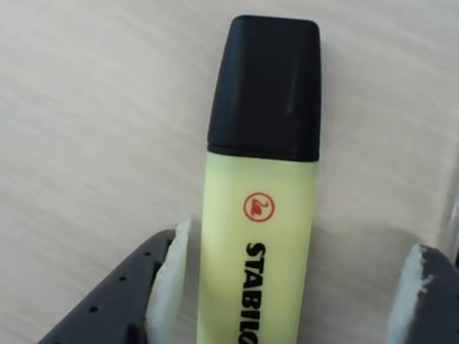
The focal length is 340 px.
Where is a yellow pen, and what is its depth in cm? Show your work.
Pixel: (264, 126)
Opposite edges: (203, 217), (310, 226)
Span in pixels = sqrt((310 - 203)**2 + (226 - 217)**2) = 107 px
Real span ~ 3.4 cm
Distance from the camera = focal length * real span / span in pixels = 340 * 3.4 / 107 = 10.8 cm
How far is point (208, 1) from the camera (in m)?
0.112
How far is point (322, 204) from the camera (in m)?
0.119
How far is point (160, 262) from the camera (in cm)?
10.2
